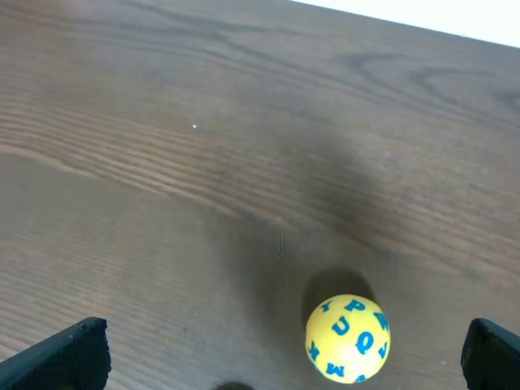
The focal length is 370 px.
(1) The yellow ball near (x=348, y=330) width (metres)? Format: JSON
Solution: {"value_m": 0.061}
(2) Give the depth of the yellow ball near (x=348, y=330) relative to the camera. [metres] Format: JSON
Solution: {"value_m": 0.263}
